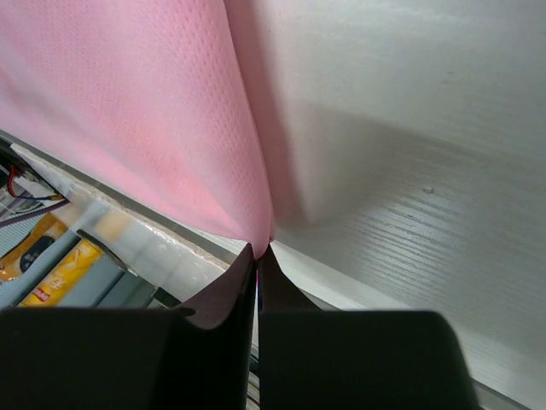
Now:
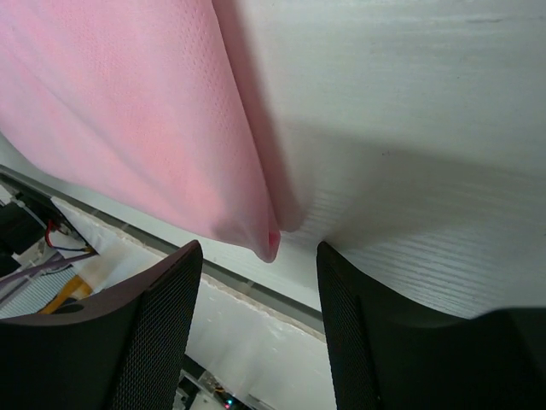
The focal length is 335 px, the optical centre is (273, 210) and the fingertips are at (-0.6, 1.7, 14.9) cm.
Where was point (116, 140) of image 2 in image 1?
[81, 118]
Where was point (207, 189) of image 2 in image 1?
[205, 196]
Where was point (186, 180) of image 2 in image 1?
[175, 177]
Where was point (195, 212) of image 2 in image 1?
[188, 210]
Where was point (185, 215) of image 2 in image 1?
[170, 206]
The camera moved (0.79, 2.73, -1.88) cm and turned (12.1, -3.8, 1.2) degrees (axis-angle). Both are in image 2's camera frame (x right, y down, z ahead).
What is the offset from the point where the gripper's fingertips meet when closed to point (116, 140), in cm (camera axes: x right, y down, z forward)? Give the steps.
In image 1: (81, 118)
Lens distortion: small
With the camera's turn undone = (81, 118) rotated by (-12.1, 3.8, -1.2) degrees = (114, 196)
Disparity in y = 196 - 140 = 56 px
Pixels from centre = 196 - 210 = -14 px
Depth = (focal length · move down - pixels from centre · move ahead) / disparity = (335 · 2.73 - (-14) · (-1.88)) / 56 = (914.55 - 26.32) / 56 = 888.23 / 56 = 15.9 cm
Right of the camera = (x - centre x) · depth / focal length = (116 - 273) · 15.9 / 335 = -7.5 cm
Down from the camera = (y - centre y) · depth / focal length = (140 - 210) · 15.9 / 335 = -3.3 cm
From the fingertips = (right, down, depth) - fingertips = (-7.5, -3.3, 15.9) - (-0.6, 1.7, 14.9) = (-6.9, -5.0, 1.0) cm
If I closed now, would that point be between the fingertips? no
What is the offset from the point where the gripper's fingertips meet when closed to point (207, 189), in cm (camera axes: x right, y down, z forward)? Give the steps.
In image 1: (205, 196)
Lens distortion: small
With the camera's turn undone = (205, 196) rotated by (-12.1, 3.8, -1.2) degrees = (228, 268)
Disparity in y = 268 - 189 = 79 px
Pixels from centre = 268 - 210 = 58 px
Depth = (focal length · move down - pixels from centre · move ahead) / disparity = (335 · 2.73 - 58 · (-1.88)) / 79 = (914.55 - (-109.04)) / 79 = 1023.59 / 79 = 13.0 cm
Right of the camera = (x - centre x) · depth / focal length = (207 - 273) · 13.0 / 335 = -2.6 cm
Down from the camera = (y - centre y) · depth / focal length = (189 - 210) · 13.0 / 335 = -0.8 cm
From the fingertips = (right, down, depth) - fingertips = (-2.6, -0.8, 13.0) - (-0.6, 1.7, 14.9) = (-2.0, -2.5, -1.9) cm
If I closed now, would that point be between the fingertips? no
